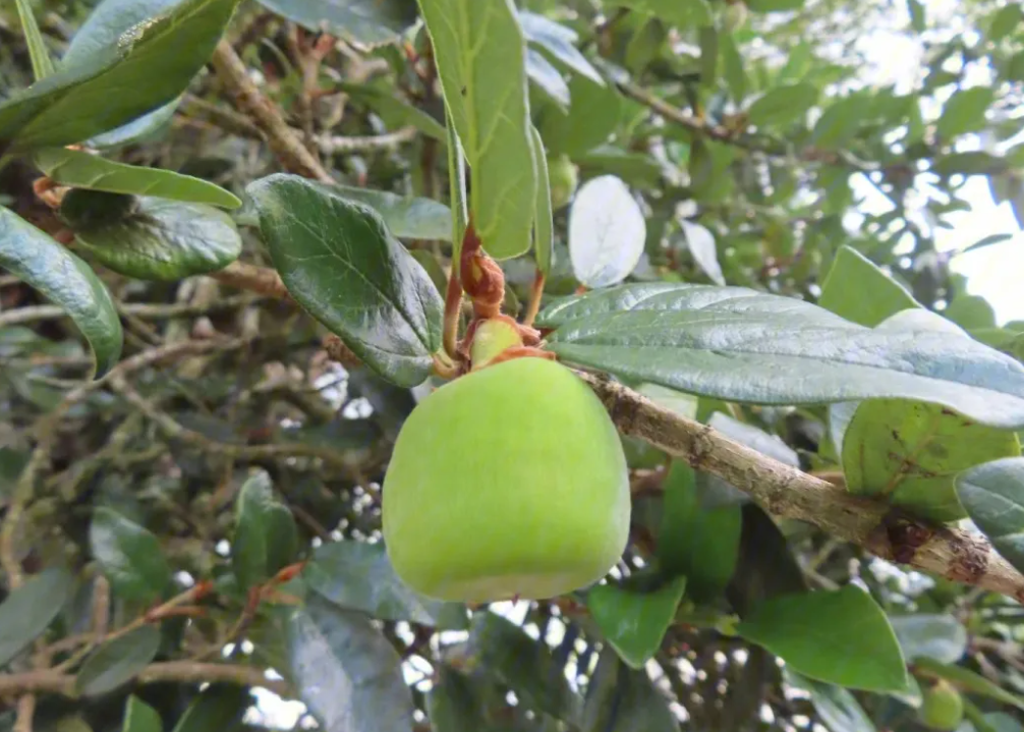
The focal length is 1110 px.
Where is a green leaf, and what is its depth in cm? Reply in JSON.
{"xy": [351, 277], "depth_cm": 19.6}
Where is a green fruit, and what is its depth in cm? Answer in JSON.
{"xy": [506, 487], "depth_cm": 17.6}
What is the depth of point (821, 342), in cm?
17.9
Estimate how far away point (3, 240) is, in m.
0.181
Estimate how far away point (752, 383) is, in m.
0.173
